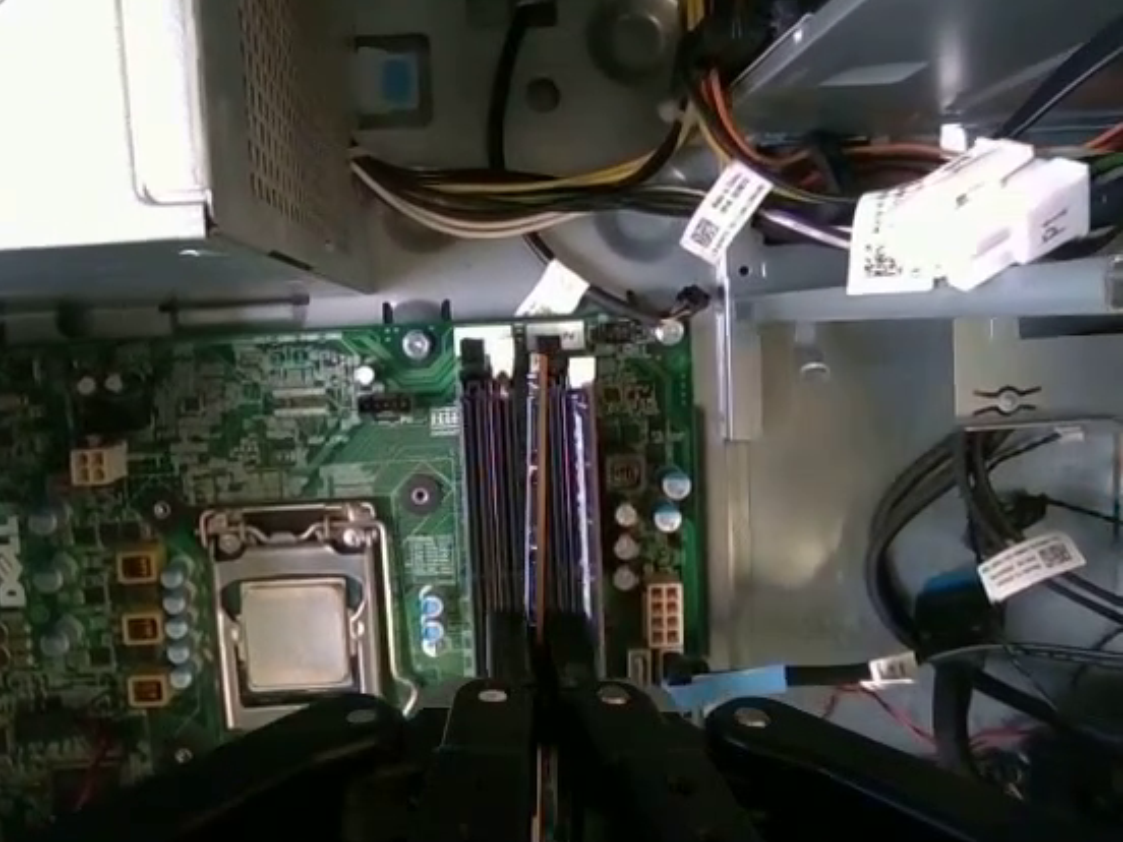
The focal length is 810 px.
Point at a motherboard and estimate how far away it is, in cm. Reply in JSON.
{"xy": [139, 548], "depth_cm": 22.7}
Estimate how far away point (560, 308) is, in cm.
23.2
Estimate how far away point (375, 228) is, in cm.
23.5
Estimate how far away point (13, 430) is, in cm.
23.0
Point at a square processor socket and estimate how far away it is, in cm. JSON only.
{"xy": [298, 649], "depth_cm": 23.1}
